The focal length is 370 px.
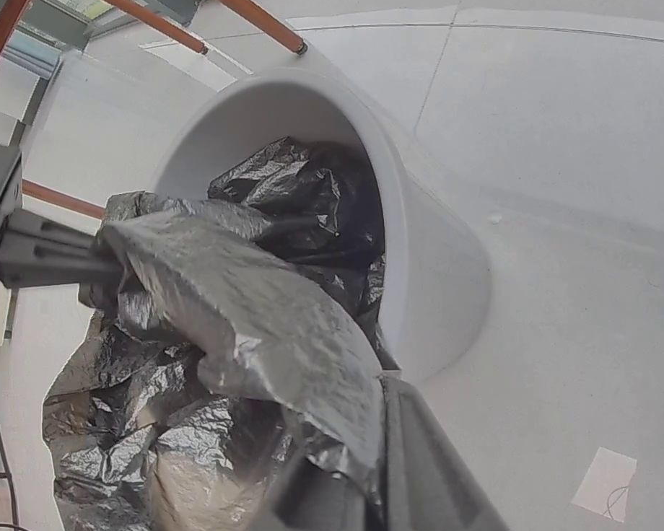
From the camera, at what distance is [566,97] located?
0.984 ft

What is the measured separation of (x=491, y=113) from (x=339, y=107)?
0.856 feet

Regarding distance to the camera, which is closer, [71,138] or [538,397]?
[538,397]

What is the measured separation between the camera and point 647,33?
0.806 feet

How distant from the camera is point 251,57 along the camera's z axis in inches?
24.40

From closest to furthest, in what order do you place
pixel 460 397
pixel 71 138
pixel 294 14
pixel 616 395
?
pixel 616 395 → pixel 460 397 → pixel 294 14 → pixel 71 138

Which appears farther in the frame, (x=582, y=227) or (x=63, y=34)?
(x=63, y=34)

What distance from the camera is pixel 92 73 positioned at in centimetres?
138.3

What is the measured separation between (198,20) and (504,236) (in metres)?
0.91

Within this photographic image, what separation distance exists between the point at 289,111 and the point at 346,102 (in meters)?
0.07

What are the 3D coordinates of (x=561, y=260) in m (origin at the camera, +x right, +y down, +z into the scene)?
(0.204, 0.002, 0.300)

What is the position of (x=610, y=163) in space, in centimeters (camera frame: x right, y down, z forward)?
(25.2, -8.4, 27.4)

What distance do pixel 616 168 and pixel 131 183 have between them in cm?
95.7

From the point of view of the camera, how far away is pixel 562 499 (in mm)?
277

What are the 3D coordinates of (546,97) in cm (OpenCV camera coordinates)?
(21.6, -16.3, 31.2)

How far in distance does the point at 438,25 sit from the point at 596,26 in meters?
0.20

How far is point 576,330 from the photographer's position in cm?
28.8

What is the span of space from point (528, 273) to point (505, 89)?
196 millimetres

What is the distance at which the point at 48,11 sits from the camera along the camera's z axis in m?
1.46

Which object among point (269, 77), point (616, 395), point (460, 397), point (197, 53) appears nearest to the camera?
point (269, 77)

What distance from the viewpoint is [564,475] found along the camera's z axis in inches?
11.01

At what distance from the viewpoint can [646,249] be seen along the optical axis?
0.25 meters
